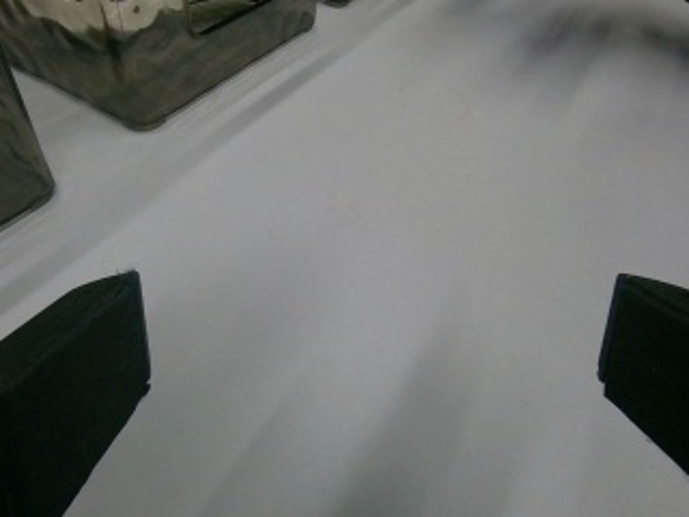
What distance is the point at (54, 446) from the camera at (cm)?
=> about 6.3 cm
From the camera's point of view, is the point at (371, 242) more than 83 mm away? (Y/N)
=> Y
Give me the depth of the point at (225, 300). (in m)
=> about 0.163 m
